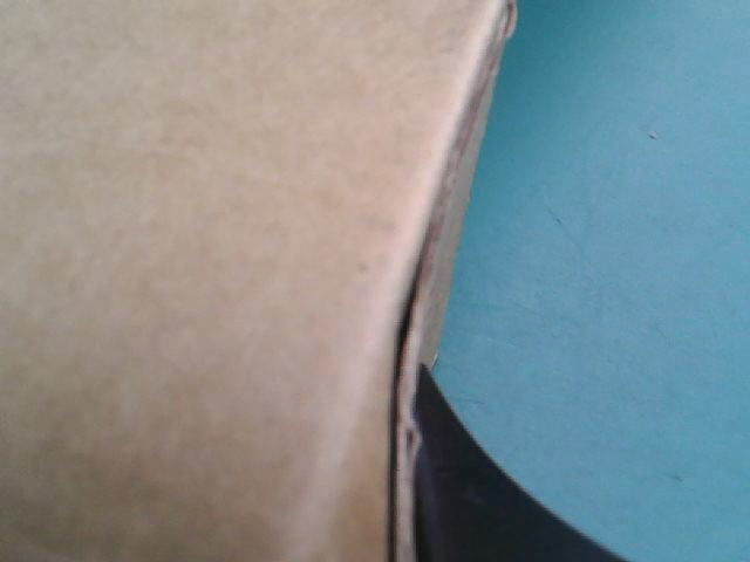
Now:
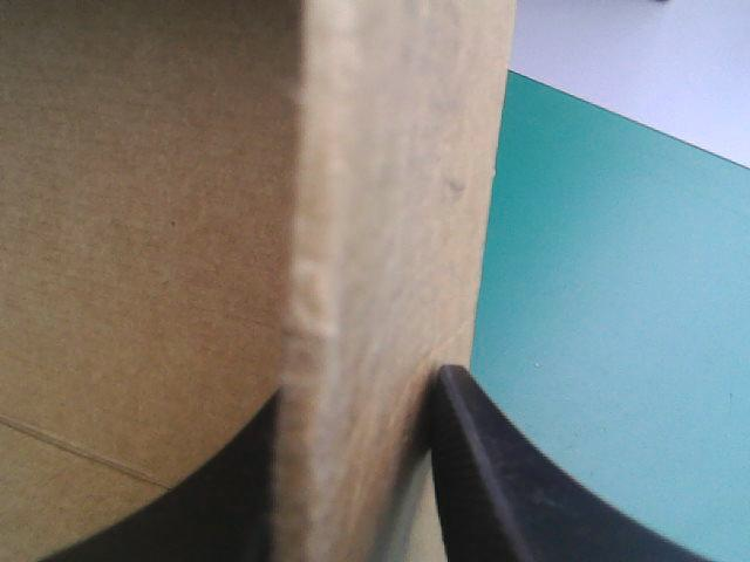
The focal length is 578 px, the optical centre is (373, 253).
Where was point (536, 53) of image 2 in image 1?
out of view
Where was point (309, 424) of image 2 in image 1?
moved
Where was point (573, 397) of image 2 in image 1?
[724, 167]
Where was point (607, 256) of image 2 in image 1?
out of view
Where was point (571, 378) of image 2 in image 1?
[716, 142]
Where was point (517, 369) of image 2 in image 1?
[629, 135]
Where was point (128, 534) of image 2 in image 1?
on the gripper
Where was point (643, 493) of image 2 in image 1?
out of view
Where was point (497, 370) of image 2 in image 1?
[598, 139]
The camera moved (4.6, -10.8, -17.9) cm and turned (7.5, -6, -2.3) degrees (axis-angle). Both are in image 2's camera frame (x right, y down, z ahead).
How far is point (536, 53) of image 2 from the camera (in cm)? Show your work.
Match in image 1: out of view, so can't triangulate
Depth ≈ 65.1 cm
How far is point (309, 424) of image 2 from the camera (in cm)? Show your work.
Match in image 1: it moved, so can't triangulate
Depth ≈ 7.9 cm
